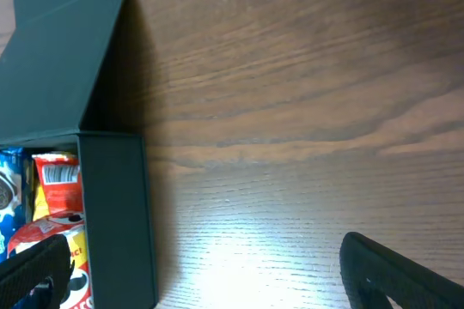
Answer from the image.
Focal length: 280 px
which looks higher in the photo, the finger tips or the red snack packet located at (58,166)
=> the red snack packet located at (58,166)
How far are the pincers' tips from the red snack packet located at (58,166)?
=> 23.9 cm
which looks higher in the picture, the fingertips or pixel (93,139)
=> pixel (93,139)
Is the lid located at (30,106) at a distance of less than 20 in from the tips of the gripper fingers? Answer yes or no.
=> yes
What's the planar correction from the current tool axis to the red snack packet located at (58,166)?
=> 14.7 cm left; 5.8 cm down
